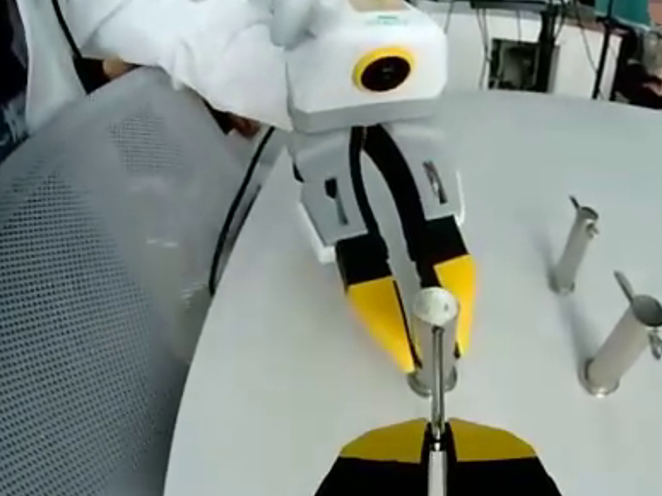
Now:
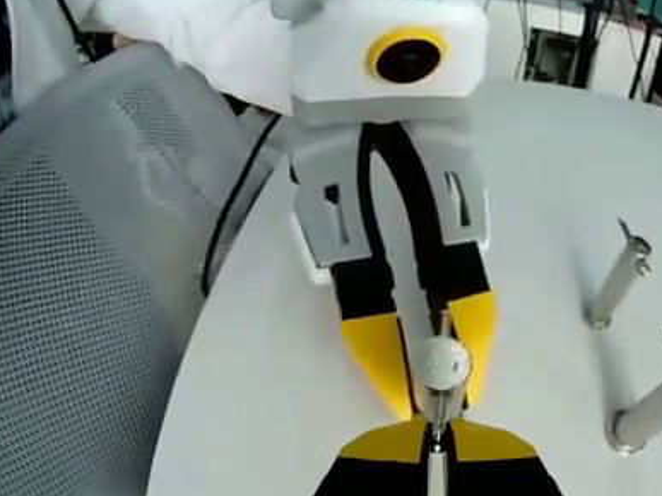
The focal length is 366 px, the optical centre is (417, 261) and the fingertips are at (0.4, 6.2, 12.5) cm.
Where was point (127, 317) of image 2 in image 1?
[138, 324]
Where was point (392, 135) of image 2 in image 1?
[376, 136]
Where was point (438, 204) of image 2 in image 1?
[419, 188]
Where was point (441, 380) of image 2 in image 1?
[435, 317]
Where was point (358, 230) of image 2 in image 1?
[355, 212]
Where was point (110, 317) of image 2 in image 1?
[122, 324]
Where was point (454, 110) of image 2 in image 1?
[425, 110]
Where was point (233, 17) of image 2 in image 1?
[229, 42]
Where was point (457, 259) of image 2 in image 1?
[438, 230]
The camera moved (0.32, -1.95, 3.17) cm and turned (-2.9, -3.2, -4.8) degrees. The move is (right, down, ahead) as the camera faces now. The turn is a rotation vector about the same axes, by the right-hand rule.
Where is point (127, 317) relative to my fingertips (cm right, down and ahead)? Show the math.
In image 1: (138, 324)
Lens distortion: too large to triangulate
Depth ≈ 17.6 cm
Right of the camera ≈ -18.4 cm
Down from the camera ≈ 3.5 cm
From the fingertips = (right, down, depth) - fingertips = (-18.4, 3.5, 17.6) - (0.4, 6.2, 12.5) = (-18.8, -2.7, 5.1) cm
Between the fingers? no
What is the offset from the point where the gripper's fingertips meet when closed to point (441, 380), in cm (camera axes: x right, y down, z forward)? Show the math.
In image 1: (435, 317)
Lens distortion: small
Corrected for the turn = (435, 317) rotated by (2.9, 3.2, 4.8) degrees = (451, 301)
Shift in y = 301 - 380 = -79 px
Pixels from centre = 301 - 261 = 40 px
Depth = (focal length × move down - pixels from centre × move ahead) / shift = (366 × (-1.95) - 40 × 3.17) / (-79) = (-713.7 - 126.8) / (-79) = -840.5 / (-79) = 10.6 cm
Right of the camera ≈ 0.7 cm
Down from the camera ≈ 3.6 cm
From the fingertips = (right, down, depth) - fingertips = (0.7, 3.6, 10.6) - (0.4, 6.2, 12.5) = (0.3, -2.6, -1.9) cm
Between the fingers? no
